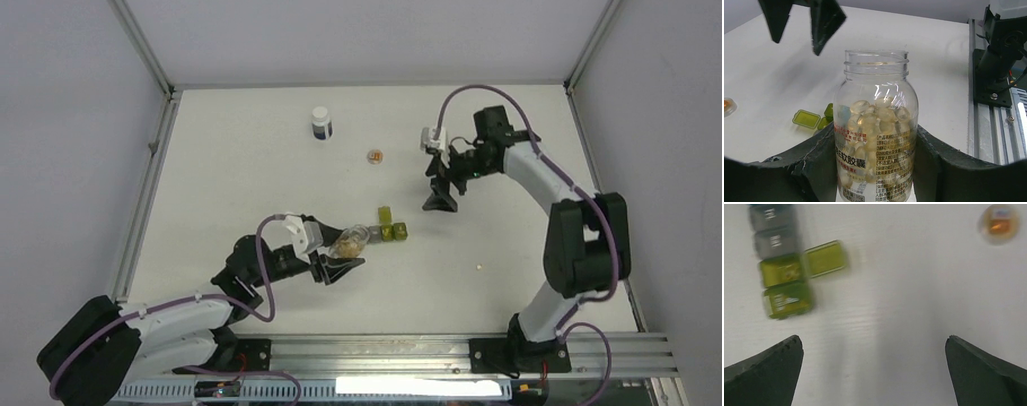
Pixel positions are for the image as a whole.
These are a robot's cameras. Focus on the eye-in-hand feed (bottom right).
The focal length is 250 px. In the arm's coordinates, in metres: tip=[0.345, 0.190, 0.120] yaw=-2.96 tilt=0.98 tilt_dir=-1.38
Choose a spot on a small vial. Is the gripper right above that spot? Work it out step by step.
Small vial: pixel (999, 222)
Going straight down, the gripper lands at: (877, 339)
Offset right in the image: about 0.122 m
Offset up in the image: about 0.116 m
Image right, in the arm's axes = (cos(yaw), sin(yaw)) = (cos(-2.96), sin(-2.96)) = (-0.984, -0.181)
Image up, in the arm's axes = (-sin(yaw), cos(yaw)) = (0.181, -0.984)
Move = offset right * image right + offset up * image up = 0.122 * (-0.984, -0.181) + 0.116 * (0.181, -0.984) = (-0.099, -0.136) m
New position = tip + move = (0.345, 0.190) + (-0.099, -0.136) = (0.246, 0.054) m
Length of the move = sqrt((-0.099)^2 + (-0.136)^2) = 0.168 m
Lined up (within 0.02 m)? 0.168 >= 0.02, so no
